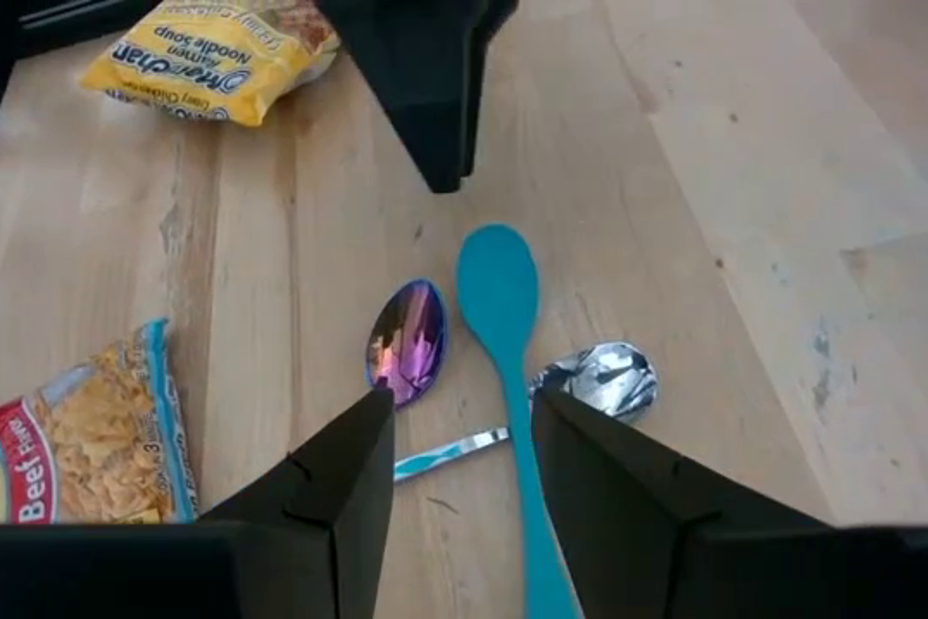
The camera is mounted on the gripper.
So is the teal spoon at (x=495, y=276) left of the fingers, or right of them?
For the teal spoon at (x=495, y=276), it's right.
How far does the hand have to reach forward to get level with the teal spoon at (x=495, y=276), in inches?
I'd say 5.4 in.
